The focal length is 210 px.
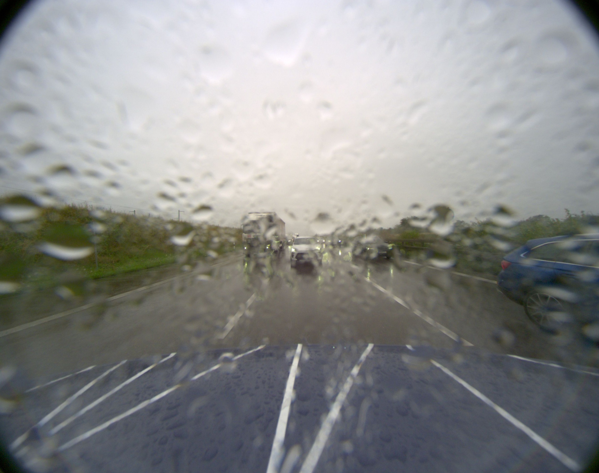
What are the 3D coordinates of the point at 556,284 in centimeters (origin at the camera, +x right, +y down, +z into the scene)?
(362, 65, 298)

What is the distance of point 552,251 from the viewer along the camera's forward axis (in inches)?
127

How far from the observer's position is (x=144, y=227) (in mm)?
21391

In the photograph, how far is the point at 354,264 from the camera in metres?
12.1

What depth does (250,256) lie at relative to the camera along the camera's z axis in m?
17.6

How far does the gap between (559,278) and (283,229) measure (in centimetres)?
2741

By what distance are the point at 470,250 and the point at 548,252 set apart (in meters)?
6.63

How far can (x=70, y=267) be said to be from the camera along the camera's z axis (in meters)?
11.2

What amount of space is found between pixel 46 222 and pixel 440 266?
22.8 m

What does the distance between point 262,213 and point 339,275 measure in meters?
13.2

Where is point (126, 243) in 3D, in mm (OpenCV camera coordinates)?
(-13634, 373, 16510)

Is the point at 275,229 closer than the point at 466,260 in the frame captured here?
No

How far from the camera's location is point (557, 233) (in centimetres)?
619

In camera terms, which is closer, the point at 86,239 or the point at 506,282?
the point at 506,282

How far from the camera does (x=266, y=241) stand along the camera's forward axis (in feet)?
57.4

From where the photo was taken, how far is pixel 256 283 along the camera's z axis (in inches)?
301

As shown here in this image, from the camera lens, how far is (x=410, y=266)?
1084cm

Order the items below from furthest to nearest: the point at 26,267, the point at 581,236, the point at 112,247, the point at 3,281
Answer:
the point at 112,247 → the point at 26,267 → the point at 3,281 → the point at 581,236

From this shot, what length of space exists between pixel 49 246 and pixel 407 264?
19.2 m

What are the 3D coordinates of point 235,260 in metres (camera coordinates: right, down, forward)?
(-4.91, 1.65, 15.83)

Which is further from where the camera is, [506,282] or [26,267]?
[26,267]

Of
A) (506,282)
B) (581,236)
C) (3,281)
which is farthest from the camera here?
(3,281)

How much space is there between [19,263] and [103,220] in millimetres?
7895
